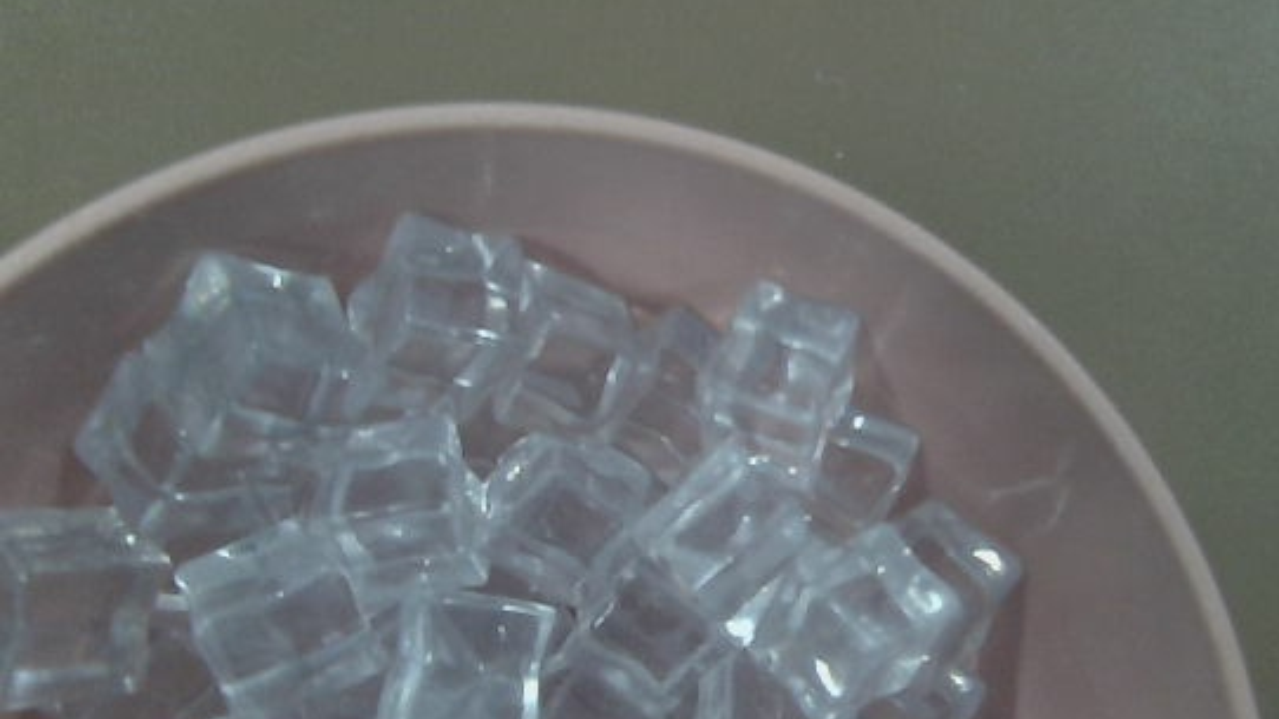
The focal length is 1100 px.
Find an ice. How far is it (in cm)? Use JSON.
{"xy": [81, 583], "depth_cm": 16.2}
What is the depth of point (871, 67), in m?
0.268
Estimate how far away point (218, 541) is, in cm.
16.7
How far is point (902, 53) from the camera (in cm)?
27.0
